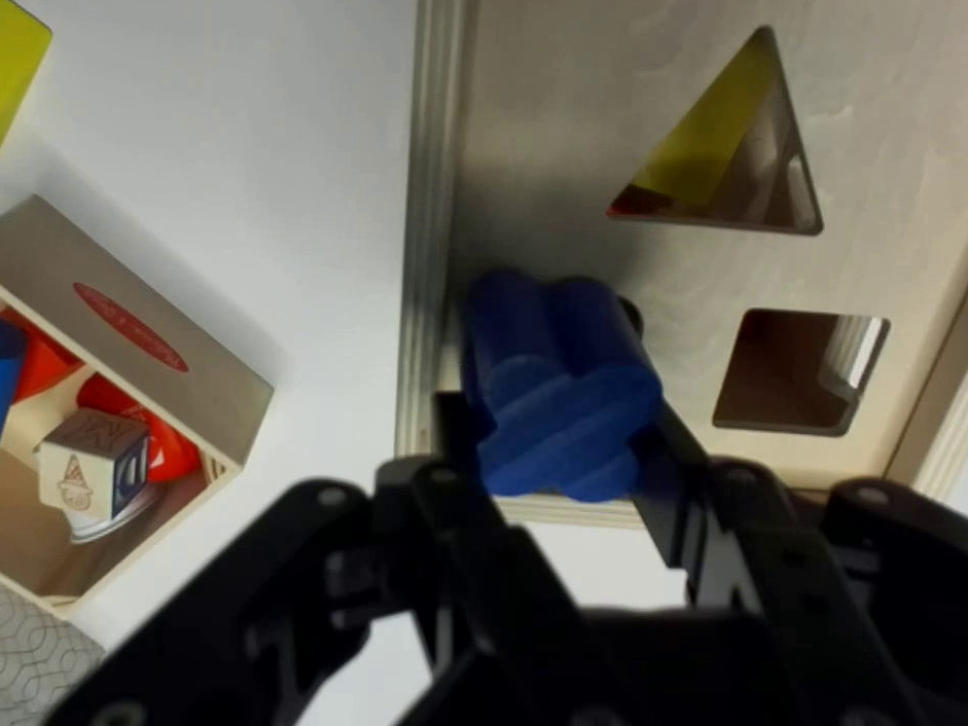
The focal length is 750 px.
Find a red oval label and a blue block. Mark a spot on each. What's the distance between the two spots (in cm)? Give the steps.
Red oval label: pixel (129, 328), depth ≈ 30.4 cm
Blue block: pixel (560, 397), depth ≈ 14.3 cm
Gap across the image ≈ 14.2 cm
Depth gap = 30.4 - 14.3 = 16.1 cm
Distance = √(gap across the image² + depth gap²) = √(14.2² + 16.1²) = 21.5 cm
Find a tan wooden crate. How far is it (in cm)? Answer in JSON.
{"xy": [212, 392], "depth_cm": 31.6}
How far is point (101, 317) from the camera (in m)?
0.30
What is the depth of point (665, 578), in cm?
40.3
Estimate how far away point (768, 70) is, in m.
0.16
